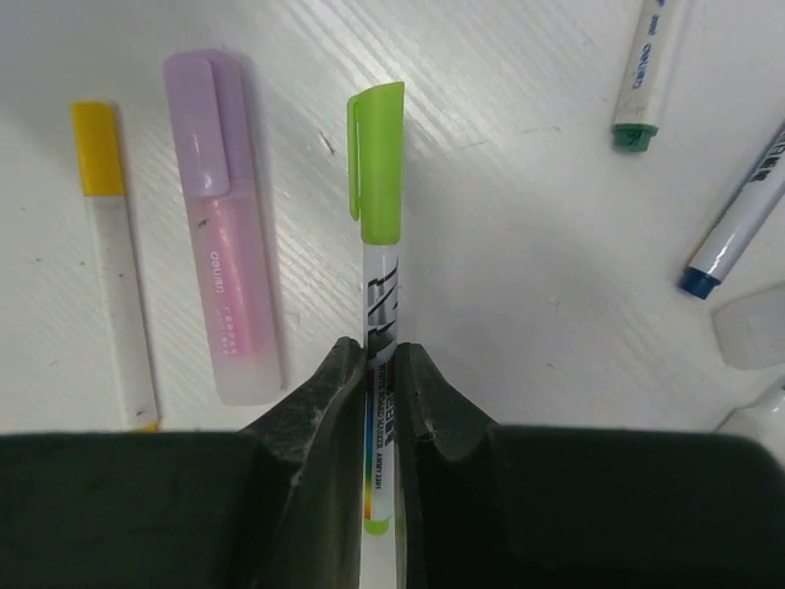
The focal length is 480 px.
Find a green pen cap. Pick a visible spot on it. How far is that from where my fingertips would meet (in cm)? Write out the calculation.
Where the fingertips would meet: pixel (381, 351), depth ≈ 14.9 cm
Green pen cap: pixel (374, 111), depth ≈ 12.1 cm
Forward = object depth − fingertip depth = 12.1 − 14.9 = -2.8 cm
Right of the fingertips ≈ -0.1 cm
Down from the fingertips ≈ -6.4 cm
Distance = √(forward² + right² + down²) = √((-2.8)² + (-0.1)² + (-6.4)²) = 7.0 cm
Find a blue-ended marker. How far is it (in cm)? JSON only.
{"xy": [762, 190], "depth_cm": 14.5}
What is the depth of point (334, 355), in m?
0.123
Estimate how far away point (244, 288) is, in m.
0.160
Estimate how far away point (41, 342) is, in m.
0.185
